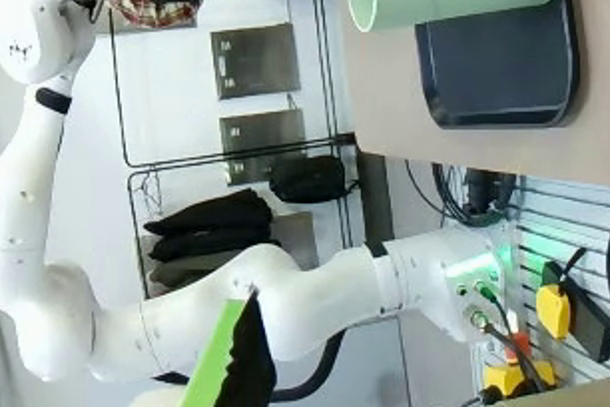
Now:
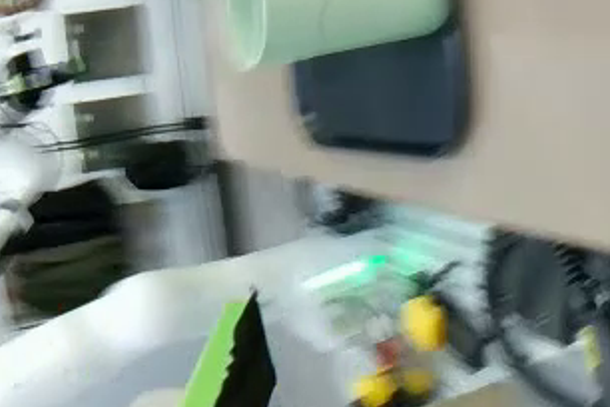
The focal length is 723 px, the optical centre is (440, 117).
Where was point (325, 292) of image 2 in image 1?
[461, 281]
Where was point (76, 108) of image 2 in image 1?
[224, 123]
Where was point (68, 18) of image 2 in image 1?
[215, 35]
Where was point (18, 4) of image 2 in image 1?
[163, 18]
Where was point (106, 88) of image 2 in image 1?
[255, 104]
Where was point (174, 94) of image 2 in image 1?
[324, 111]
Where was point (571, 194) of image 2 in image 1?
out of view
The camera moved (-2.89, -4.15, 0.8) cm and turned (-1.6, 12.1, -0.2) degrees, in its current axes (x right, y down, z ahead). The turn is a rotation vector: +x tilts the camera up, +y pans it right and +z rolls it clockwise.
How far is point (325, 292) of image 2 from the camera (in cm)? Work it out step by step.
In image 1: (461, 281)
Lens distortion: small
With the camera's turn undone = (461, 281) rotated by (1.6, -12.1, 0.2) degrees = (307, 262)
Parallax in y = 262 − 292 = -30 px
Pixels from centre = 262 − 117 = 145 px
Depth = (focal length × move down − pixels from centre × move ahead) ÷ parallax = (723 × (-4.15) − 145 × 0.8) ÷ (-30) = (-3000.45 − 116) ÷ (-30) = -3116.45 ÷ (-30) = 103.9 cm
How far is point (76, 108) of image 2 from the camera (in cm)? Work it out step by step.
In image 1: (224, 123)
Lens distortion: too large to triangulate
Depth ≈ 395.8 cm
